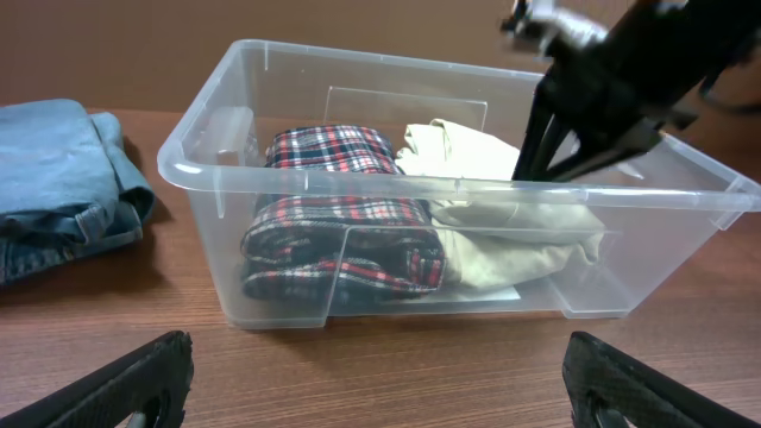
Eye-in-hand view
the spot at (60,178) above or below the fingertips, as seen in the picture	above
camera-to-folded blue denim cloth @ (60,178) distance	29.8 centimetres
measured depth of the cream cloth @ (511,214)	23.2 centimetres
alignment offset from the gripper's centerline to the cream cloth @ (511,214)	7.9 centimetres to the right, 3.0 centimetres down
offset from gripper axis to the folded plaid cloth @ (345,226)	2.0 centimetres to the left, 2.9 centimetres down
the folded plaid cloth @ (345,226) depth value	21.8 centimetres
